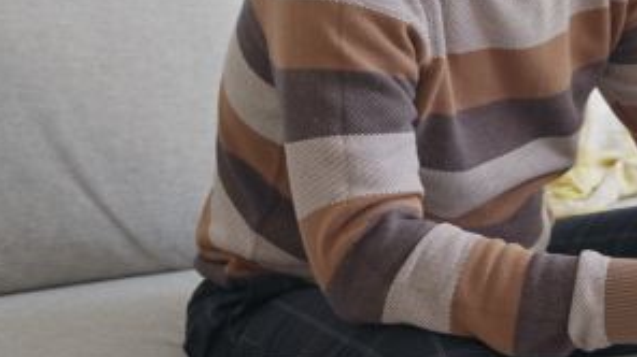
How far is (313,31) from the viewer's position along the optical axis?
5.23 feet

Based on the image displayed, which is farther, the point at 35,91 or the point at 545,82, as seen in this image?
the point at 35,91

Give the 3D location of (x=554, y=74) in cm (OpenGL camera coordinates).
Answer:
(23, 10, -179)

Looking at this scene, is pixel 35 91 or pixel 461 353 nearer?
pixel 461 353

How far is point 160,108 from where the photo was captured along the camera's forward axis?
2179 millimetres

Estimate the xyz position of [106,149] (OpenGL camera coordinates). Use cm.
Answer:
(-25, 3, -214)

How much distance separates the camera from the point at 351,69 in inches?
62.1

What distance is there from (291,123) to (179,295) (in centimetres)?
55

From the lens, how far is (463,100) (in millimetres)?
1736

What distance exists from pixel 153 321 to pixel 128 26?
1.28 ft

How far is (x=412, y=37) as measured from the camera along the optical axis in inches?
64.5

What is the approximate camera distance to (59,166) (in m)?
2.12

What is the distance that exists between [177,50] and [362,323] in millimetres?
672

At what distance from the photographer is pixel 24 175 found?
211 centimetres

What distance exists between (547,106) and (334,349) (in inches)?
14.0

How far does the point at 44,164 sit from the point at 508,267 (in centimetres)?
74

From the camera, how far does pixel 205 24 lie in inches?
87.8

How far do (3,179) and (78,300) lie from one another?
0.16 metres

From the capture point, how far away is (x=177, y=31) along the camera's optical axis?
2.21 m

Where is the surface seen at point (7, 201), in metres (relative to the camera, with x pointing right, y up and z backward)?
(-0.35, -0.03, -2.10)

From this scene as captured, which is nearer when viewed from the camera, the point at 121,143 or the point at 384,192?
the point at 384,192
